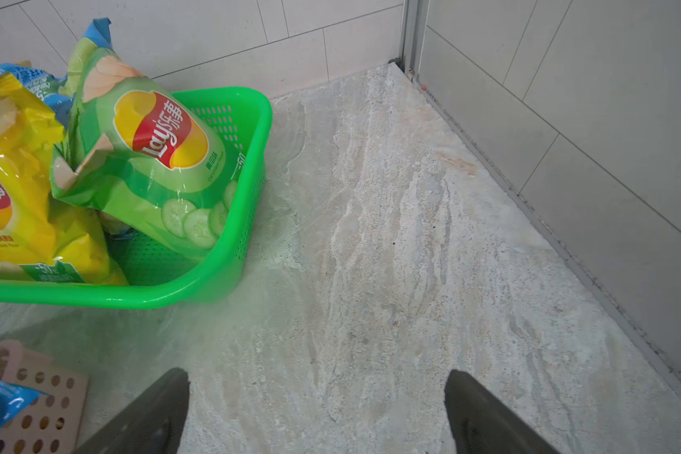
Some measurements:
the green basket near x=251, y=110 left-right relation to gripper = left
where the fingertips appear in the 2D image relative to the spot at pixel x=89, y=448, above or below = above
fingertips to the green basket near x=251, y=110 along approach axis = 30.0 cm
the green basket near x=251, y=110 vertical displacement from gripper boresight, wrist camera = up by 5.8 cm
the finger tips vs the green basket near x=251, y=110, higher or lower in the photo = lower
